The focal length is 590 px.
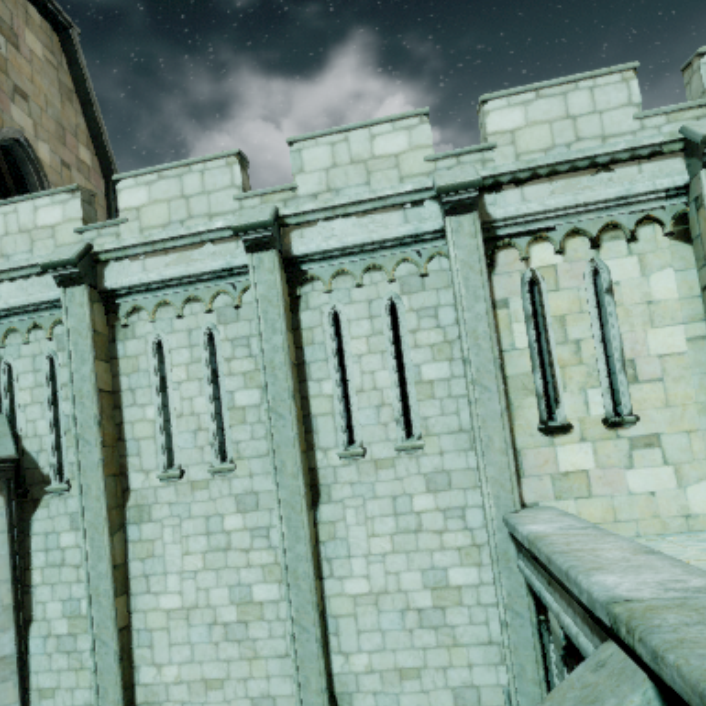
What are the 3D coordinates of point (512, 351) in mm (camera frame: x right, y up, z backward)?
(2518, -19, -9551)

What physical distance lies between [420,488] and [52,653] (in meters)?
7.00

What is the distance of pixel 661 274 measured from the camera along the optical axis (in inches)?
373

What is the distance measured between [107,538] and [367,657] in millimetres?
4671

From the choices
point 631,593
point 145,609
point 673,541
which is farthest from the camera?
point 145,609

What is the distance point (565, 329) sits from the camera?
9505mm

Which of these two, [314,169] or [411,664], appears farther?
[314,169]

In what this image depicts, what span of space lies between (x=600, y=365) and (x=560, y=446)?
4.55 feet

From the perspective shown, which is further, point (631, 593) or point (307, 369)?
point (307, 369)

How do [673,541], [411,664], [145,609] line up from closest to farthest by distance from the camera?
[673,541]
[411,664]
[145,609]

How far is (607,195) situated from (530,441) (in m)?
3.93

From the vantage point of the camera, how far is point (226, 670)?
8.99 meters

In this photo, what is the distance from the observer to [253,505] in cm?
960

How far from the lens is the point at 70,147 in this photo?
15.5m

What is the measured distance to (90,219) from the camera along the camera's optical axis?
1108 cm

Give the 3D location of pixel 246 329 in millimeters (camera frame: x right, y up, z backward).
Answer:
(-1861, 371, -10177)

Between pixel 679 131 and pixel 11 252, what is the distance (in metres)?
11.3

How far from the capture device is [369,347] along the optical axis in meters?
9.85

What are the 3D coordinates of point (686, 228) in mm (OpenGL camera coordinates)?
(5086, 1846, -9542)

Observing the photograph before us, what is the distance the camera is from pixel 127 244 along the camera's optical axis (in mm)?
10335

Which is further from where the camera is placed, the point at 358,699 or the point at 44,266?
the point at 44,266

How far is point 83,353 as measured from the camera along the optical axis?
9.91 metres

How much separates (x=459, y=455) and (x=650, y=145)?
5463 millimetres
